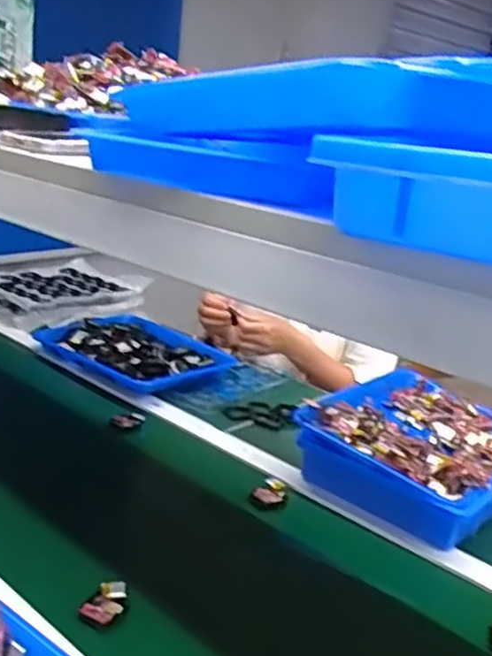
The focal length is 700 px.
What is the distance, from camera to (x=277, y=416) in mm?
1087

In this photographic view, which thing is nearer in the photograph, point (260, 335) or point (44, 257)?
point (260, 335)

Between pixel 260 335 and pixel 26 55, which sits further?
pixel 260 335

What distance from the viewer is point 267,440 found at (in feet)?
3.422

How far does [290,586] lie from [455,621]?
43.7cm

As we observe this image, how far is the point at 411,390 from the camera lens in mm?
1062

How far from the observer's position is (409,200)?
0.312 m

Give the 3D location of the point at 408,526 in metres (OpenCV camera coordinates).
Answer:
(0.188, 0.231, 0.813)

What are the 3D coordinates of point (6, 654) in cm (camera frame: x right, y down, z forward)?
(-20.1, 27.5, 56.3)

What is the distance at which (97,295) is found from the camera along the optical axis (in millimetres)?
1436

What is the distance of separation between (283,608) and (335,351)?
0.468m

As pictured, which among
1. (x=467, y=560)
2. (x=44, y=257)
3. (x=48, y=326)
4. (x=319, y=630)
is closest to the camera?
(x=467, y=560)

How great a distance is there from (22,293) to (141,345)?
0.332 meters

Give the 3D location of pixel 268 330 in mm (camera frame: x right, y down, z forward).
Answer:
(38, 5, 1227)

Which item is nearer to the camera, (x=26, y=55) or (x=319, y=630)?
(x=26, y=55)

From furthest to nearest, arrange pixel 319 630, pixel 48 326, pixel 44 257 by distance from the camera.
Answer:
pixel 44 257, pixel 48 326, pixel 319 630

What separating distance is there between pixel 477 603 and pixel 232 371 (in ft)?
1.912

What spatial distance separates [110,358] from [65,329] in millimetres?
205

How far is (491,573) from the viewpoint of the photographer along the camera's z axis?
2.582ft

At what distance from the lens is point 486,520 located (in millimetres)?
863

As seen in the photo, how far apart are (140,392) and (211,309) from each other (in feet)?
0.846

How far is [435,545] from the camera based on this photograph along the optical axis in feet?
2.609

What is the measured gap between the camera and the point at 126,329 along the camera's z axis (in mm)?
1291
